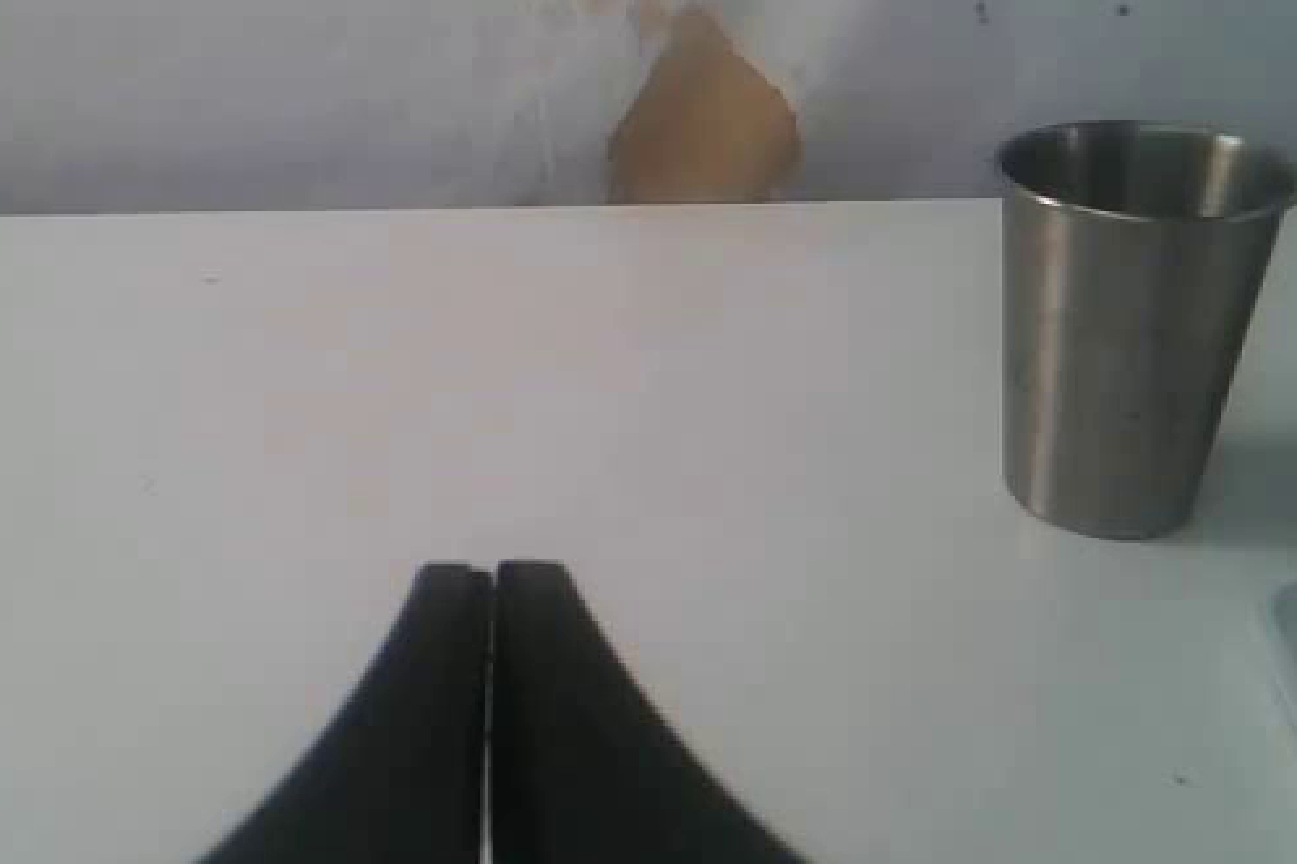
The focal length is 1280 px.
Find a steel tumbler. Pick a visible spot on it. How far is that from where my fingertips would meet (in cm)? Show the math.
Where the fingertips would meet: at (485, 634), depth ≈ 12.0 cm
Steel tumbler: at (1139, 324), depth ≈ 38.2 cm
Ahead = object depth - fingertip depth = 38.2 - 12.0 = 26.2 cm
Right of the fingertips ≈ 19.6 cm
Down from the fingertips ≈ -2.2 cm
Total distance = √(ahead² + right² + down²) = √(26.2² + 19.6² + (-2.2)²) = 32.8 cm
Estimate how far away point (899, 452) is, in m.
0.474
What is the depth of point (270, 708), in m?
0.373
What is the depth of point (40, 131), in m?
0.768
